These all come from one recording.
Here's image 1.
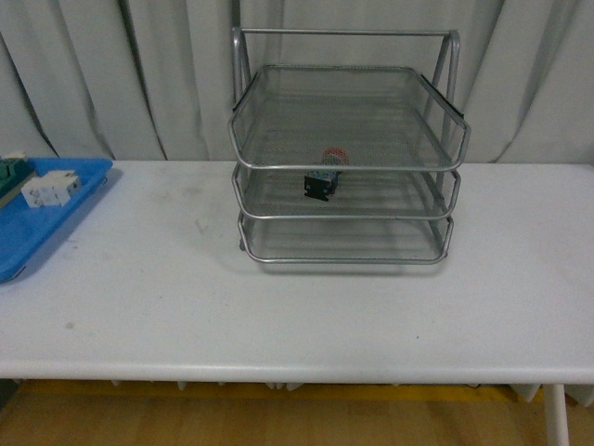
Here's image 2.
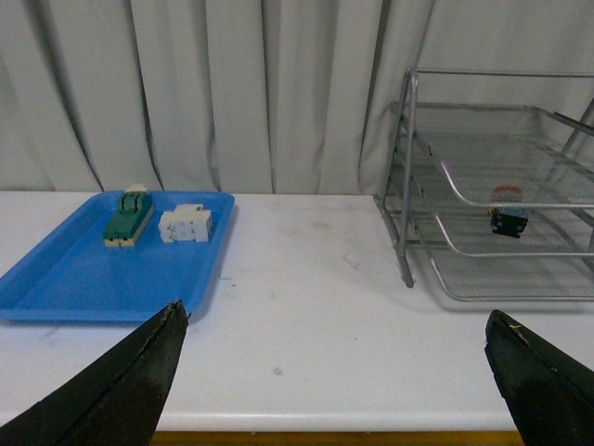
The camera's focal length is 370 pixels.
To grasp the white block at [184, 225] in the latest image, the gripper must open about 8 cm.
